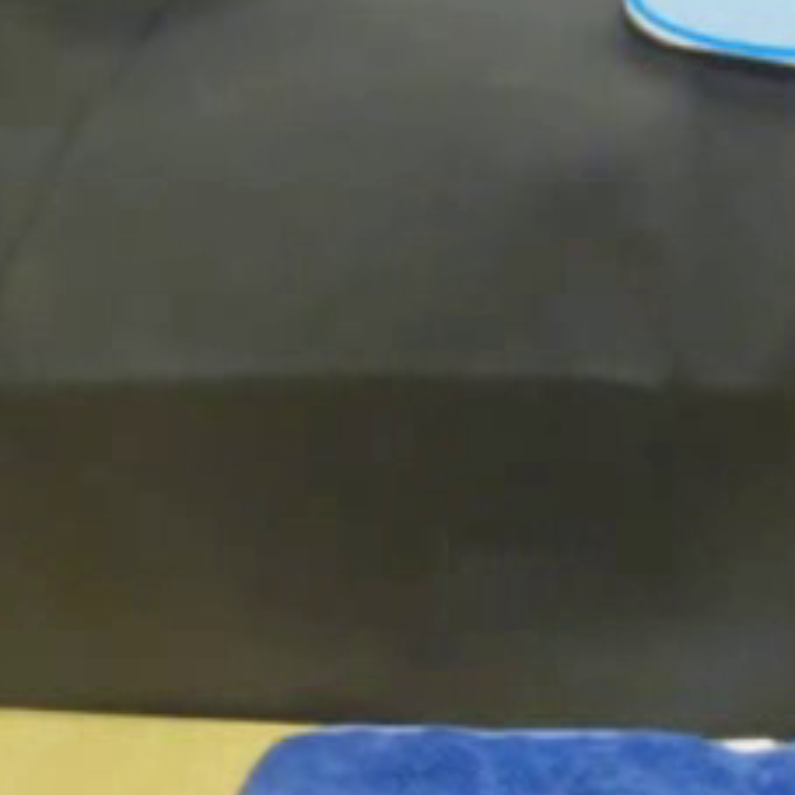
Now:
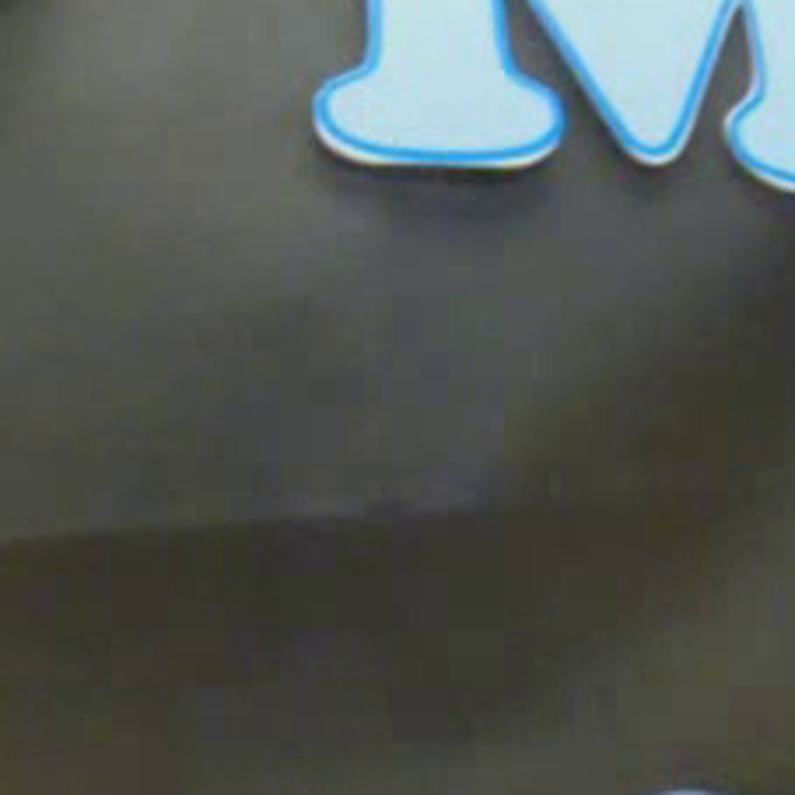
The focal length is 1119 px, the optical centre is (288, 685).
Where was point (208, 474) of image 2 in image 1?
[506, 334]
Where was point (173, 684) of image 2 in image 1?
[449, 545]
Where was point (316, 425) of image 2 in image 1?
[617, 296]
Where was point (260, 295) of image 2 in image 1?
[568, 162]
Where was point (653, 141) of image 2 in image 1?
out of view
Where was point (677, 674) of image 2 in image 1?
out of view
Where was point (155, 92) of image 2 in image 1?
out of view
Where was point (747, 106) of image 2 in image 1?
out of view
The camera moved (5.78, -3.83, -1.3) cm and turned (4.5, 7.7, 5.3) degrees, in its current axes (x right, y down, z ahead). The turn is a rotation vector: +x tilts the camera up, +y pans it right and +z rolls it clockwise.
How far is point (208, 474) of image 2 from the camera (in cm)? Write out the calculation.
In image 1: (506, 334)
Lens distortion: too large to triangulate
Depth ≈ 54.3 cm
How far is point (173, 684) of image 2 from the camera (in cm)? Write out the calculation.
In image 1: (449, 545)
Lens distortion: too large to triangulate
Depth ≈ 56.5 cm
